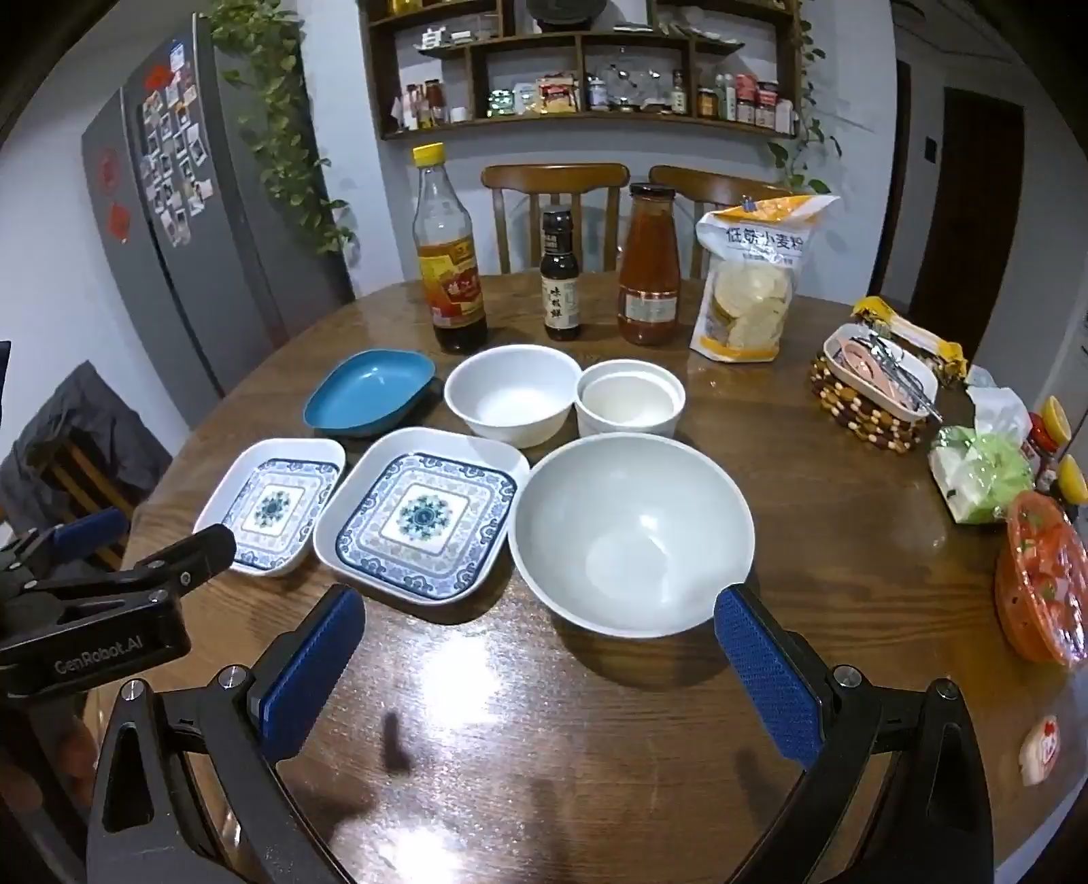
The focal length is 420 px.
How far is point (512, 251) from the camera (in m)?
1.30
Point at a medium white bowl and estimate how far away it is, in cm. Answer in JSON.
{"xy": [629, 529], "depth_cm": 28.5}
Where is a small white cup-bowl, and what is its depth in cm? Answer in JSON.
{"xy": [621, 394], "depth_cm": 34.7}
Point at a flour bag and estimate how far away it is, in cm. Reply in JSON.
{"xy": [757, 243], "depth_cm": 35.2}
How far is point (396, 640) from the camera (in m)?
0.25
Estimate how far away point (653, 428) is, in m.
0.28
